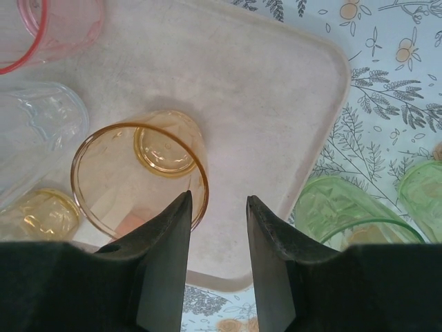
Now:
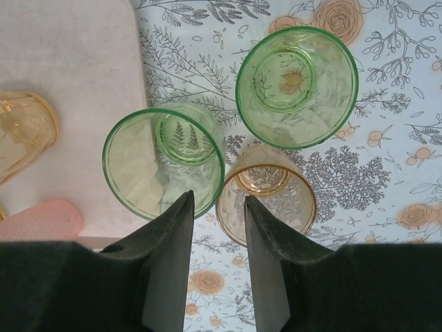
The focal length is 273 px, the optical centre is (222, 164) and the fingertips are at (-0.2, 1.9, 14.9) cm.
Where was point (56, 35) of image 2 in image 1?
[249, 75]
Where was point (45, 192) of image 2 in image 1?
[145, 210]
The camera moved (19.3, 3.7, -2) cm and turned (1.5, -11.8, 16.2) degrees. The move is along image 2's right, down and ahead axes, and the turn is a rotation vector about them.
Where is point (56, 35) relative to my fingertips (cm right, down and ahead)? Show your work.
Match in image 1: (249, 75)
Lens distortion: small
With the camera's turn undone = (249, 75) rotated by (-1.5, 11.8, -16.2) degrees = (280, 68)
Parallax in x = 280 − 56 = 224 px
Pixels from centre = 280 − 222 = 58 px
Depth = (focal length × move right − pixels from centre × move ahead) ÷ parallax = (273 × 19.3 − 58 × (-2)) ÷ 224 = (5268.9 − (-116)) ÷ 224 = 5384.9 ÷ 224 = 24.0 cm
Right of the camera ≈ -14.7 cm
Down from the camera ≈ -11.6 cm
From the fingertips = (right, down, depth) − fingertips = (-14.7, -11.6, 24.0) − (-0.2, 1.9, 14.9) = (-14.5, -13.5, 9.1) cm
Is that point where the fingertips would close? no
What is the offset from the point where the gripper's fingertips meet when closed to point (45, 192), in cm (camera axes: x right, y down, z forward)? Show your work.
Match in image 1: (145, 210)
Lens distortion: small
With the camera's turn undone = (145, 210) rotated by (-1.5, 11.8, -16.2) degrees = (218, 227)
Parallax in x = 218 − 45 = 173 px
Pixels from centre = 218 − 222 = -4 px
Depth = (focal length × move right − pixels from centre × move ahead) ÷ parallax = (273 × 19.3 − (-4) × (-2)) ÷ 173 = (5268.9 − 8) ÷ 173 = 5260.9 ÷ 173 = 30.4 cm
Right of the camera ≈ -20.0 cm
Down from the camera ≈ 3.1 cm
From the fingertips = (right, down, depth) − fingertips = (-20.0, 3.1, 30.4) − (-0.2, 1.9, 14.9) = (-19.8, 1.2, 15.5) cm
Is that point where the fingertips would close? no
